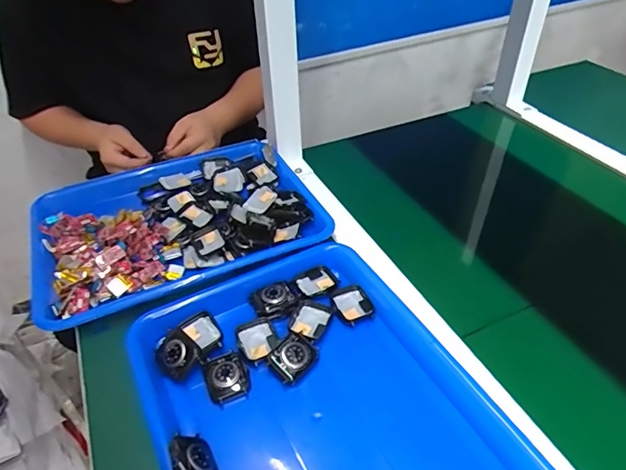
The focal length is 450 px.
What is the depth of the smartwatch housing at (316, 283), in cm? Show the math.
Edges: (298, 290), (332, 273)
Real size ≈ 4.2 cm
Apparent size = √((332 − 298)² + (290 − 273)²) = 38 px
Distance from the camera = focal length × real size ÷ apparent size = 450 × 4.2 ÷ 38 = 49.7 cm
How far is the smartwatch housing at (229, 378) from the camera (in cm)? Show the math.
Edges: (206, 386), (248, 370)
Real size ≈ 4.1 cm
Apparent size = √((248 − 206)² + (386 − 370)²) = 45 px
Distance from the camera = focal length × real size ÷ apparent size = 450 × 4.1 ÷ 45 = 41.0 cm
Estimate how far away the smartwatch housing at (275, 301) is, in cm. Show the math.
Edges: (254, 310), (295, 289)
Real size ≈ 4.9 cm
Apparent size = √((295 − 254)² + (310 − 289)²) = 46 px
Distance from the camera = focal length × real size ÷ apparent size = 450 × 4.9 ÷ 46 = 47.9 cm
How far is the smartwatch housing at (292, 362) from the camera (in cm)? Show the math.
Edges: (275, 373), (309, 343)
Real size ≈ 4.3 cm
Apparent size = √((309 − 275)² + (373 − 343)²) = 45 px
Distance from the camera = focal length × real size ÷ apparent size = 450 × 4.3 ÷ 45 = 43.0 cm
